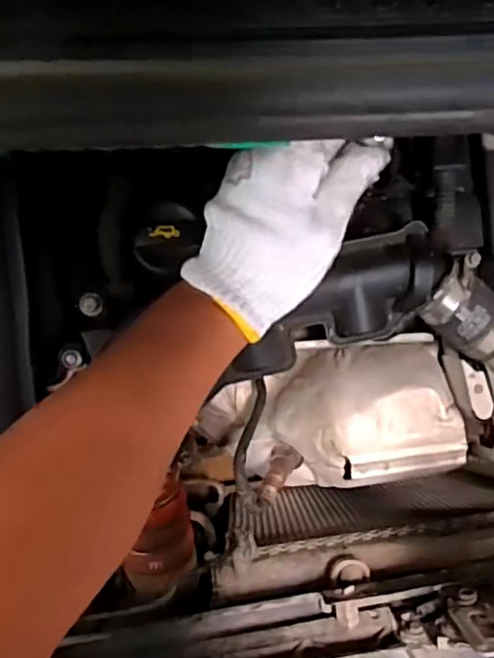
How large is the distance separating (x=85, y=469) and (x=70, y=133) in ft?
0.498

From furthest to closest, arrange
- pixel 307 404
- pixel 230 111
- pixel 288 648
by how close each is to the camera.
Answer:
pixel 307 404 → pixel 288 648 → pixel 230 111

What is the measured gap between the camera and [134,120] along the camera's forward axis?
28.3cm

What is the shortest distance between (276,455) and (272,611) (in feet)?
0.432

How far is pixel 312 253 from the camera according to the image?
35.9 centimetres

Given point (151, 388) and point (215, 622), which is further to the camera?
point (215, 622)

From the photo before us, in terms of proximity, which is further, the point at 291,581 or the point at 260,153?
the point at 291,581

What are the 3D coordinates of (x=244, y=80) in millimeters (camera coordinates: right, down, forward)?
(2, -97, 264)

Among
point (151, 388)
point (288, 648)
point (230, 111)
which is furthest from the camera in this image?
point (288, 648)

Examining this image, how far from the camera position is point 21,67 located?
0.901 feet

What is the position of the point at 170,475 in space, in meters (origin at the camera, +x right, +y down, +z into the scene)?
(-0.059, 0.123, 0.523)

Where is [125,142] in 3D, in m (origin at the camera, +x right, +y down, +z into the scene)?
(-0.049, -0.078, 0.291)

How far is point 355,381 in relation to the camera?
50.8 cm

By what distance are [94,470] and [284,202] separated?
17.0 cm

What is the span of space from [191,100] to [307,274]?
127 millimetres

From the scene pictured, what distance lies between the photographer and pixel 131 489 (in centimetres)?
33.0

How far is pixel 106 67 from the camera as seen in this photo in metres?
0.274

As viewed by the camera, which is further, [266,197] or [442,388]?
[442,388]

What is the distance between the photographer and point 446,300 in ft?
1.514

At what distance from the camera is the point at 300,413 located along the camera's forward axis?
0.522 metres

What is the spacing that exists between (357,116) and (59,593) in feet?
0.821

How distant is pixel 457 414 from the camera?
496 mm

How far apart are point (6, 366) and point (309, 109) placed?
0.997 ft
